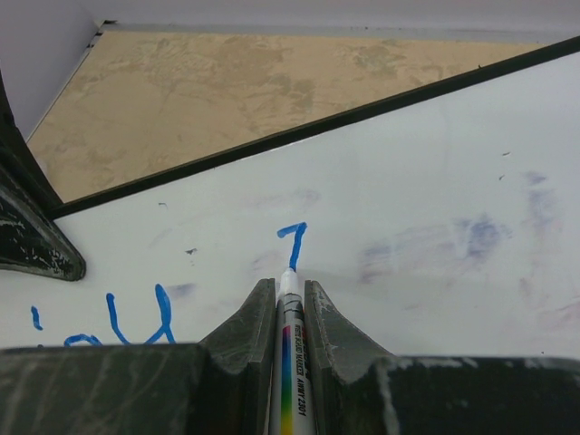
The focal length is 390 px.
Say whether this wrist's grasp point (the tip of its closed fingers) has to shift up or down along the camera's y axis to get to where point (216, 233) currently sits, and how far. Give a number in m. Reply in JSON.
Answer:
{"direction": "up", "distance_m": 0.021}

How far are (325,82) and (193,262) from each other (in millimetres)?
373

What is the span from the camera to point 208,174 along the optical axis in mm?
169

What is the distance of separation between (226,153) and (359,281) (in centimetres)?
7.9

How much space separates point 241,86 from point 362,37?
169 millimetres

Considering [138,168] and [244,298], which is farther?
[138,168]

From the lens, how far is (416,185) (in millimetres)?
158

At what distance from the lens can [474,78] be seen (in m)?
0.147

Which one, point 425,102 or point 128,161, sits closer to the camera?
point 425,102

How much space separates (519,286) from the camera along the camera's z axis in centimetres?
16.8

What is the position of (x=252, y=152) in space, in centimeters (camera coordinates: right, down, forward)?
(-1.6, -2.7, 16.5)

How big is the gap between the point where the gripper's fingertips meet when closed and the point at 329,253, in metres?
0.029

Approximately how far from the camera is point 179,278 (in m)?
0.181

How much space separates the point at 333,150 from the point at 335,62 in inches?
14.95

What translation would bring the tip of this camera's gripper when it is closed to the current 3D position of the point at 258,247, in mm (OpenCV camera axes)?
(-14, -15, 25)

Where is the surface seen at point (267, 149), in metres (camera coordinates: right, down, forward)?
(-0.009, -0.028, 0.163)

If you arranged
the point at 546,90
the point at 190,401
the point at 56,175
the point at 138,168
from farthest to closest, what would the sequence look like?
1. the point at 56,175
2. the point at 138,168
3. the point at 546,90
4. the point at 190,401

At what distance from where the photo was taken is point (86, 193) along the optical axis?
1.725ft

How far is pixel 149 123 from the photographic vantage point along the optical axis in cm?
55.1

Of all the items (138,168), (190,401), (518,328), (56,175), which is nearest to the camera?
(190,401)

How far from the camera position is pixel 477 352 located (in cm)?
17.8

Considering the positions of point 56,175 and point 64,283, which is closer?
point 64,283

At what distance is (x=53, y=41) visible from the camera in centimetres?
69.2

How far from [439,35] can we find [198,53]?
1.113 ft

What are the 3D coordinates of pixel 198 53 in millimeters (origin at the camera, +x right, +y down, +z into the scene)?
(-135, -243, 589)

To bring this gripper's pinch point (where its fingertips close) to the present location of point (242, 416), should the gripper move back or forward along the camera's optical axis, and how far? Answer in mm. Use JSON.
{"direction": "back", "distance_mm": 94}

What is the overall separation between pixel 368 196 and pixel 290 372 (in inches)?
3.41
